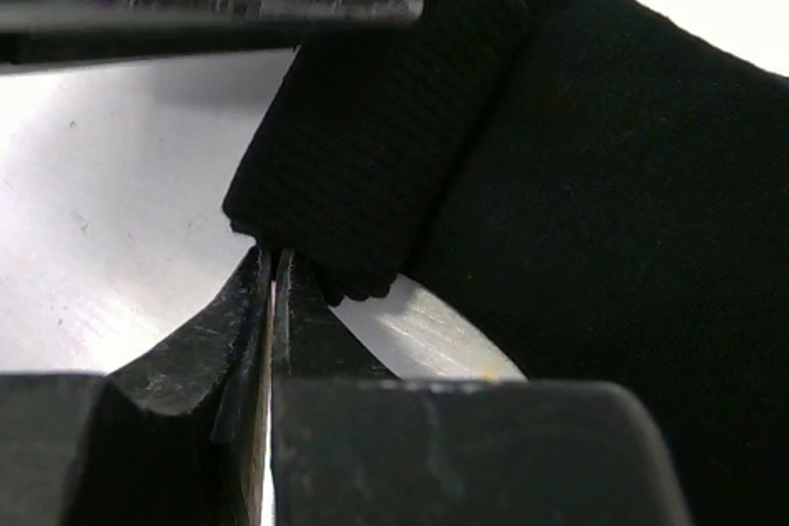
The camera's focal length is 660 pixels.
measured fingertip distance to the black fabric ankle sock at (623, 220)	73 mm
